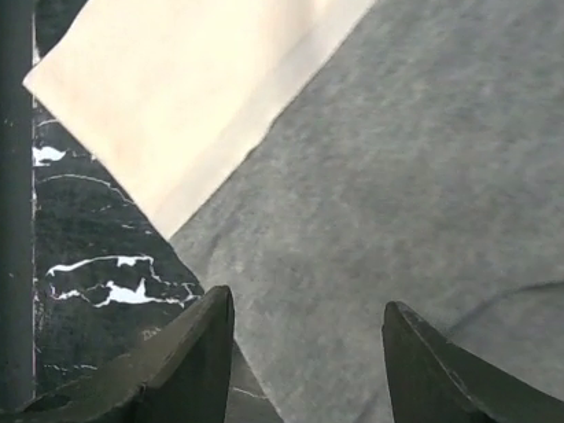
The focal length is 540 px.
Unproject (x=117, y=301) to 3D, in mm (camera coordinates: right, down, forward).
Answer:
(-60, 33, 196)

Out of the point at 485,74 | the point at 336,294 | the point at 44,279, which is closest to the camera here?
the point at 485,74

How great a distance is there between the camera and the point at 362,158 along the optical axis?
167 mm

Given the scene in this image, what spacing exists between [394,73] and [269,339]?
0.10 meters

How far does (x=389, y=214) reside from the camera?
0.17m

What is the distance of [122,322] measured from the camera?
19.7cm

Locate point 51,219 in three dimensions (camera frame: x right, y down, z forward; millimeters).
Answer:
(-83, 3, 198)

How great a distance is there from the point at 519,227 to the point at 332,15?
0.08m

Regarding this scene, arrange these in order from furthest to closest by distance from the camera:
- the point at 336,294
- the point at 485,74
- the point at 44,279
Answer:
1. the point at 44,279
2. the point at 336,294
3. the point at 485,74

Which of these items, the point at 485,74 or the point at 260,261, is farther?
the point at 260,261

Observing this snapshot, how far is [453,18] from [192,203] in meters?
0.10

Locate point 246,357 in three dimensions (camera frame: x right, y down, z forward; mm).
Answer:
(-12, 51, 186)

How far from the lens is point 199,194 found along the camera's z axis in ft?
0.60

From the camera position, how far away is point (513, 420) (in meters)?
0.06

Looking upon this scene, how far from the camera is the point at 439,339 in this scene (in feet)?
0.35

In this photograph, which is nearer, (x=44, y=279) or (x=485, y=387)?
(x=485, y=387)

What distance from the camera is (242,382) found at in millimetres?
188

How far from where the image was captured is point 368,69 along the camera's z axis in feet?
0.53

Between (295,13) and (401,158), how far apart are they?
0.178ft

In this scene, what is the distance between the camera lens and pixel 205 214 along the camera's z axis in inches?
7.18

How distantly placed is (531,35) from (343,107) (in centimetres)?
5.7

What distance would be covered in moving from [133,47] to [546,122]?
0.13 metres

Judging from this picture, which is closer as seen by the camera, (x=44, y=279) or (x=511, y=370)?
(x=511, y=370)
